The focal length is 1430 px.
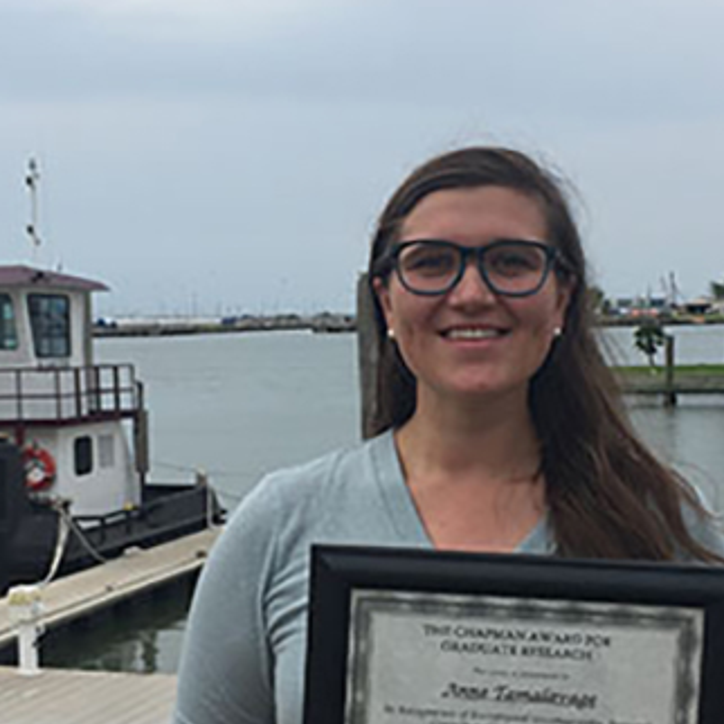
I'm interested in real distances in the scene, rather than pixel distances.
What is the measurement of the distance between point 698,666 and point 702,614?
6 centimetres

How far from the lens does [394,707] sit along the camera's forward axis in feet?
5.54

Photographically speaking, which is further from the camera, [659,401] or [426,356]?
[659,401]

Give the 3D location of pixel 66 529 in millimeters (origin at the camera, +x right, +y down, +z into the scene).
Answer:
(-3282, 1871, 16220)

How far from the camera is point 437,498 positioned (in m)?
1.89

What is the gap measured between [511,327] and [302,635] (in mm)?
483

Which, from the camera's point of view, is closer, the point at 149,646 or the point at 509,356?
the point at 509,356

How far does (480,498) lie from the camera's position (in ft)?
6.24

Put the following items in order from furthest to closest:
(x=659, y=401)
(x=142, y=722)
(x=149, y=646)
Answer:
1. (x=659, y=401)
2. (x=149, y=646)
3. (x=142, y=722)

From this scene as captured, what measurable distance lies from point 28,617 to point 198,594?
926 cm

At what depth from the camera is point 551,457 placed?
1.96 metres

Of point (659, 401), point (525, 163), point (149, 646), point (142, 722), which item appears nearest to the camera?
point (525, 163)

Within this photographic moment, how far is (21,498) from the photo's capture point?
1679cm

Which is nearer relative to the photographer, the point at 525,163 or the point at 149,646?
the point at 525,163

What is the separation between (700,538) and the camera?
1971 mm

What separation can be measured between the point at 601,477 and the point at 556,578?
0.28 metres

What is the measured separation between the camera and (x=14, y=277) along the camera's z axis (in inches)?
703

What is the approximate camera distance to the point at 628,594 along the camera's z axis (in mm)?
1657

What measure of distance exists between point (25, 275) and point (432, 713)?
1685 cm

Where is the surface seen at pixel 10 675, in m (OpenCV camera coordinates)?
(-2.56, 2.30, 10.65)

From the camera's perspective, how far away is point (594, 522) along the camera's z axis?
6.10 ft

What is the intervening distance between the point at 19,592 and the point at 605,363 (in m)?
9.33

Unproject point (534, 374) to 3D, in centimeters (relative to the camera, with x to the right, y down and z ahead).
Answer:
(24, 2, 198)
